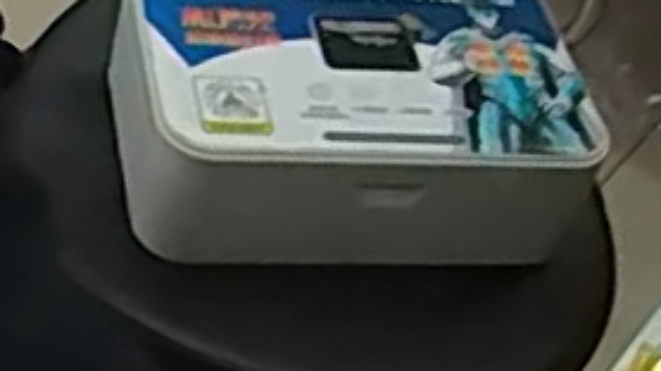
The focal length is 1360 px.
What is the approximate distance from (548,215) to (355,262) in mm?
96

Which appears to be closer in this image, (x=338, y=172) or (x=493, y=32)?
(x=338, y=172)

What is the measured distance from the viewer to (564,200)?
2.201 feet

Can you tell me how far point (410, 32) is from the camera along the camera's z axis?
0.693 m

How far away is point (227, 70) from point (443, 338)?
0.163 m

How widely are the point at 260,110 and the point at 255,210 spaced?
0.051 meters

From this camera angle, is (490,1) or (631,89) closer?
(490,1)

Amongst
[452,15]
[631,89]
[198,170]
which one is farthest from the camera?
[631,89]

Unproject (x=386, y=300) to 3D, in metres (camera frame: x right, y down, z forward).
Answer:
(0.027, 0.056, 0.671)

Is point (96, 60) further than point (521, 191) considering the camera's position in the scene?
Yes

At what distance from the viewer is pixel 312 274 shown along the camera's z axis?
67.7 cm

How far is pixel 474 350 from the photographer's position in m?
0.645

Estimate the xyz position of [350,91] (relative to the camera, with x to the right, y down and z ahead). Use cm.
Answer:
(0.9, -4.4, 64.9)

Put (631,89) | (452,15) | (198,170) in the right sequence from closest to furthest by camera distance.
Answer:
(198,170) < (452,15) < (631,89)

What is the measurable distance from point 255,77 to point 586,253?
19.8 cm

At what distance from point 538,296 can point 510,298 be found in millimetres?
16

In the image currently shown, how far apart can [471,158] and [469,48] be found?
0.075 metres

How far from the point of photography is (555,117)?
0.668m

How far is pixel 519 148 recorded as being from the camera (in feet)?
2.128

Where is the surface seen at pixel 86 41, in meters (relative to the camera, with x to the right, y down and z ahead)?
(-0.138, -0.082, 0.766)

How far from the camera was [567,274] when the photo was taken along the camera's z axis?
0.701 m

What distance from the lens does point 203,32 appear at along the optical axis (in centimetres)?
66.0

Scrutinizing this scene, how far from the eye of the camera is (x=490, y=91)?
672mm
